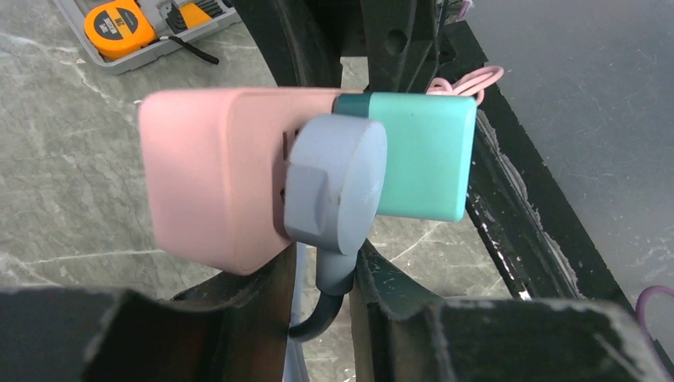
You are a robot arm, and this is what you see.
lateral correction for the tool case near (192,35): left
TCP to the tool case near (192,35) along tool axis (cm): 27.4
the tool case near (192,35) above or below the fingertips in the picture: above
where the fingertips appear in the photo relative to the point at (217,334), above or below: above
